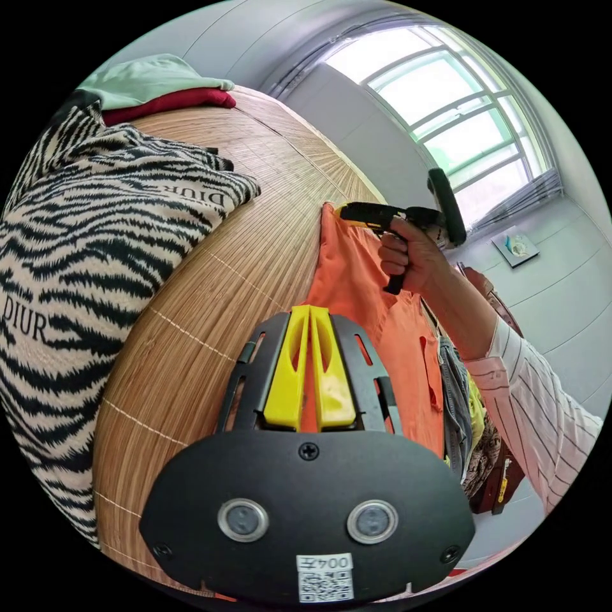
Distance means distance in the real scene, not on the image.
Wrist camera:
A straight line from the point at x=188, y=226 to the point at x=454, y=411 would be 83.6 cm long.
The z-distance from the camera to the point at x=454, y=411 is 46.9 cm.
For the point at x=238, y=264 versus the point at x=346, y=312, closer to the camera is the point at x=238, y=264.
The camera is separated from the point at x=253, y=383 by 7.2 cm.
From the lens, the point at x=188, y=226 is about 10.8 cm away.
